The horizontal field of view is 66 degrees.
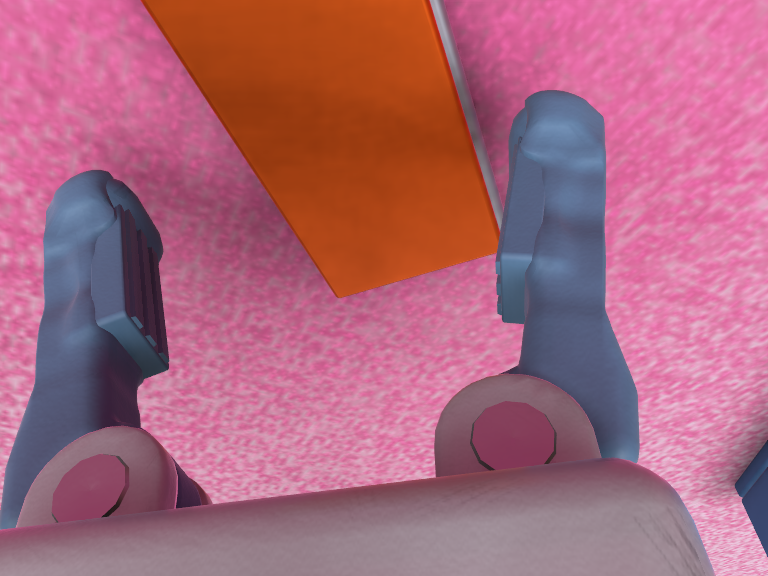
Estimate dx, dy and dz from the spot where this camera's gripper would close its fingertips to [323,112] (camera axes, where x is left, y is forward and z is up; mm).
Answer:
(1, 7, 15)

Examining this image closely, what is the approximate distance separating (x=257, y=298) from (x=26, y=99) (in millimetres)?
81

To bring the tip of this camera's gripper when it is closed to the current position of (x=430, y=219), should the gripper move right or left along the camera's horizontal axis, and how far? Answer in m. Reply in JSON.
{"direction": "right", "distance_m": 0.024}

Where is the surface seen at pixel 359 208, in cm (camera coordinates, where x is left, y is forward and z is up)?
(0.6, 14.7, 2.0)

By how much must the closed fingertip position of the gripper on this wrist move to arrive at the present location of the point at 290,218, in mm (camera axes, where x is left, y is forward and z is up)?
(11, 28, -5)

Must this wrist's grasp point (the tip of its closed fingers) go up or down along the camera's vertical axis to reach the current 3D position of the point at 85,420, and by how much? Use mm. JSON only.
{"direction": "down", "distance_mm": 41}

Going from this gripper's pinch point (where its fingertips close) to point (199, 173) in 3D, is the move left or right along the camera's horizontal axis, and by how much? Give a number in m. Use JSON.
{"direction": "left", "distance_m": 0.035}

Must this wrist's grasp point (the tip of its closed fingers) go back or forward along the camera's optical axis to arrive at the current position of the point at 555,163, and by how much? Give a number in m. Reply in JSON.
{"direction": "back", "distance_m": 0.023}

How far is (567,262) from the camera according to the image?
84 millimetres

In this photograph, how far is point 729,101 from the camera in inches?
5.61

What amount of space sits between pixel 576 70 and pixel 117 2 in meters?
0.099

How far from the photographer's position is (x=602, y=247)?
85mm

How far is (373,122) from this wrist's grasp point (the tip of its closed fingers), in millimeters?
19

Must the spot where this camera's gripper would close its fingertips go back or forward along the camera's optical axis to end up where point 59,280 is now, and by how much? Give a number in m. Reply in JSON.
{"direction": "back", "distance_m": 0.019}

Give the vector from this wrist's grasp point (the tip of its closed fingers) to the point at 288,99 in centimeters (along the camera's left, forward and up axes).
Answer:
(0.8, 0.4, 1.7)

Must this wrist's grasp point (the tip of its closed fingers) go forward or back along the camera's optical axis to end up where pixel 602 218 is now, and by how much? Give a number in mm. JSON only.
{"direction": "back", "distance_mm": 30}

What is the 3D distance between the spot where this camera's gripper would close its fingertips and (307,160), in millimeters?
18

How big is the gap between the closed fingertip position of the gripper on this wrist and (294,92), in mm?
19

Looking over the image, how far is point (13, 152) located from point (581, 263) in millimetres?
135

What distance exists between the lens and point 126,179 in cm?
15.0
